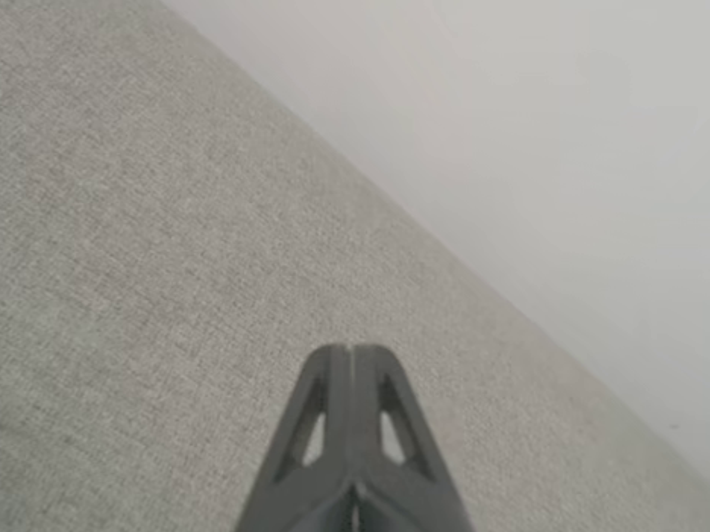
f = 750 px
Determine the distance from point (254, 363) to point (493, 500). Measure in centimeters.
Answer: The direct distance between point (254, 363) and point (493, 500) works out to 11.9 cm.
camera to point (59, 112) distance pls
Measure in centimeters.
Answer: The range from the camera to point (59, 112) is 28.5 cm.
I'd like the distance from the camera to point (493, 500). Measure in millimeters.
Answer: Point (493, 500) has a depth from the camera of 305 mm.
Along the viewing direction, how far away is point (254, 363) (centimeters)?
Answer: Measured from the camera, point (254, 363) is 26.4 cm away.
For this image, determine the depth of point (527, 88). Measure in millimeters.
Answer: Along the camera's viewing axis, point (527, 88) is 597 mm out.
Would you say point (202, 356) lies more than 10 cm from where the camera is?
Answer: Yes.
